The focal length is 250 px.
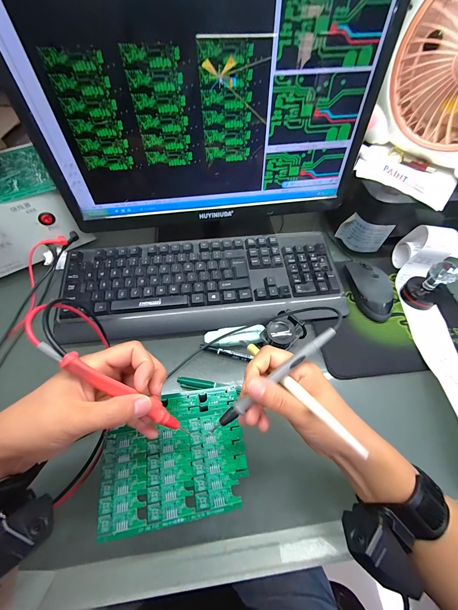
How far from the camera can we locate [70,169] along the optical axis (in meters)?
0.34

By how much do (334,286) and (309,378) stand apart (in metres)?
0.21

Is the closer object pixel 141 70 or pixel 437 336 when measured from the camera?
pixel 141 70

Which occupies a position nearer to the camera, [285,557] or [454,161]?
[285,557]

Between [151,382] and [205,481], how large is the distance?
0.11 meters

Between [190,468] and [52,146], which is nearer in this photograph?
[190,468]

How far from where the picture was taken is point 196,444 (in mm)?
252

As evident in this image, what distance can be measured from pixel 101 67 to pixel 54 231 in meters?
0.25

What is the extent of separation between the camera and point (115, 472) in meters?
0.24

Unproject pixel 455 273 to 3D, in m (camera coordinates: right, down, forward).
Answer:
(0.320, -0.044, 0.349)

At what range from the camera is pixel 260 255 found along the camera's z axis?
0.41m

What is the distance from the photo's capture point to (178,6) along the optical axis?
0.54m

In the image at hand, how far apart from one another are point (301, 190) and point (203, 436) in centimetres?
38.3

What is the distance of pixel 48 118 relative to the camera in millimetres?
292

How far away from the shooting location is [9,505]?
19.5 centimetres

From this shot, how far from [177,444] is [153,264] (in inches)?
10.28

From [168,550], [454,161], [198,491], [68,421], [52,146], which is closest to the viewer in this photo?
[68,421]

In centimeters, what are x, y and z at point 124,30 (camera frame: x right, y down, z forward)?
(-21.7, -57.3, 51.5)

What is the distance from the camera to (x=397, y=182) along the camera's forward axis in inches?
14.54

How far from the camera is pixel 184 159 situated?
34.5cm

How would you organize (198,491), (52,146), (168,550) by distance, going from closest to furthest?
(198,491), (168,550), (52,146)

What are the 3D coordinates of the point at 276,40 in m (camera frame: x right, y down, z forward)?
(0.052, -0.288, 0.268)

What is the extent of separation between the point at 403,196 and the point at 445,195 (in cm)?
6.1
